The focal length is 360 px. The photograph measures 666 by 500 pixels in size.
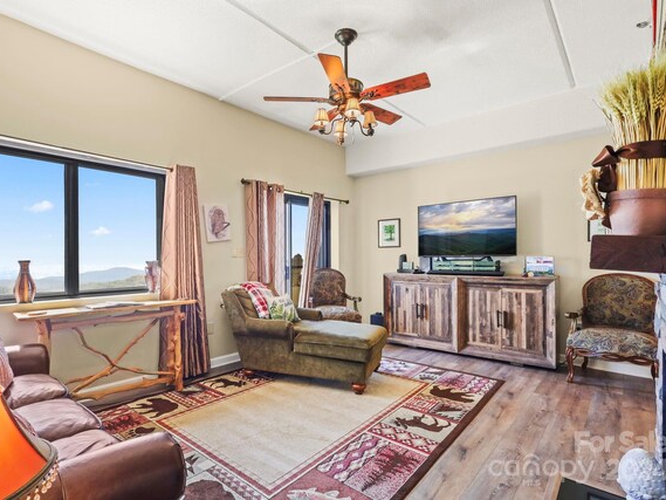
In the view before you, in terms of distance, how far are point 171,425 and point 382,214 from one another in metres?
4.07

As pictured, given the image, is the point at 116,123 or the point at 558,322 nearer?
the point at 116,123

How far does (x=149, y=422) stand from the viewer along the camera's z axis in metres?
2.63

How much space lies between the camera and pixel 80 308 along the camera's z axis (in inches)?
114

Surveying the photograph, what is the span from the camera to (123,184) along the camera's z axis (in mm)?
3505

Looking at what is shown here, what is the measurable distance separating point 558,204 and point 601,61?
59.7 inches

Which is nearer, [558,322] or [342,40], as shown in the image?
[342,40]

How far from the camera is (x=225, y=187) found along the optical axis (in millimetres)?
4073

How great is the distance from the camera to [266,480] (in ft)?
6.53

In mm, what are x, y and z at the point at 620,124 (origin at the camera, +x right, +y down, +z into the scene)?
(692, -302, 903)

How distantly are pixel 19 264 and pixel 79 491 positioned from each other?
7.87 ft

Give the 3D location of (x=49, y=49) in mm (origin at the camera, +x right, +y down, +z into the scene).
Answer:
(-2246, -1585, 2812)

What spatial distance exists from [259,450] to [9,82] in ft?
10.4

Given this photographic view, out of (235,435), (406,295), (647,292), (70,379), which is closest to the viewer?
(235,435)

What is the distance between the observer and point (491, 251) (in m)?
4.53

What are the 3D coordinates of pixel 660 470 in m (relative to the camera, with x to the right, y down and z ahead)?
(1.12, 0.76, 1.29)

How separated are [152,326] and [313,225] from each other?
96.5 inches

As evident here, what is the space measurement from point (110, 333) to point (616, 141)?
3.65 meters

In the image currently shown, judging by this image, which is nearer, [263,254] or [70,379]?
[70,379]

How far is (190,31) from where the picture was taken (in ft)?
9.13

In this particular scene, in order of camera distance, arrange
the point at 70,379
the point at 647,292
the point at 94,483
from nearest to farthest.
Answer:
1. the point at 94,483
2. the point at 70,379
3. the point at 647,292

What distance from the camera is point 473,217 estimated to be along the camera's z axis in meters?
4.65

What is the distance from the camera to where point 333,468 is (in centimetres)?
210
